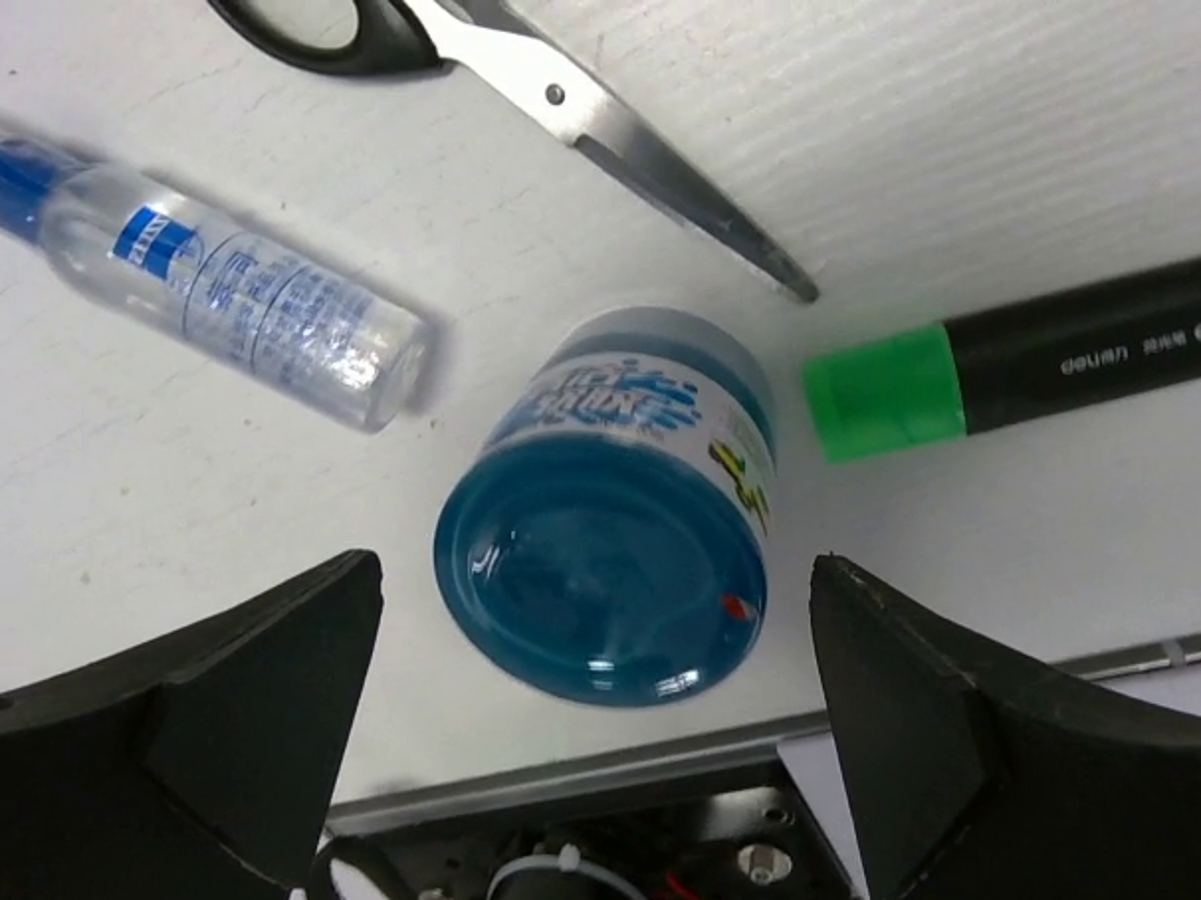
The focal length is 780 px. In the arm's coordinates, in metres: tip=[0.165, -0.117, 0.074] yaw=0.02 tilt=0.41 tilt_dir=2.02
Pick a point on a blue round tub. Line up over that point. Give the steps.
Blue round tub: at (605, 516)
Spot straight below the gripper: (591, 570)
Error right in the picture ≈ 0.003 m
Error up in the picture ≈ 0.015 m
Picture right, in the arm's axes = (cos(yaw), sin(yaw)) = (cos(0.02), sin(0.02)) = (1.000, 0.020)
Picture up, in the arm's axes = (-sin(yaw), cos(yaw)) = (-0.020, 1.000)
Move = error right × picture right + error up × picture up = 0.003 × (1.000, 0.020) + 0.015 × (-0.020, 1.000) = (0.003, 0.015) m
Goal = tip + move = (0.165, -0.117) + (0.003, 0.015) = (0.168, -0.102) m
Length of the move = √(0.003² + 0.015²) = 0.015 m
Lined up before the move (within 0.02 m)? 0.015 < 0.02, so yes
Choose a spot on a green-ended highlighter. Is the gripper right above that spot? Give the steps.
Green-ended highlighter: at (1031, 363)
Spot straight below the gripper: (591, 570)
Error right in the picture ≈ 0.084 m
Error up in the picture ≈ 0.029 m
Picture right, in the arm's axes = (cos(yaw), sin(yaw)) = (cos(0.02), sin(0.02)) = (1.000, 0.020)
Picture up, in the arm's axes = (-sin(yaw), cos(yaw)) = (-0.020, 1.000)
Move = error right × picture right + error up × picture up = 0.084 × (1.000, 0.020) + 0.029 × (-0.020, 1.000) = (0.083, 0.031) m
Goal = tip + move = (0.165, -0.117) + (0.083, 0.031) = (0.248, -0.086) m
Length of the move = √(0.083² + 0.031²) = 0.089 m
Lined up (within 0.02 m)? 0.089 ≥ 0.02, so no
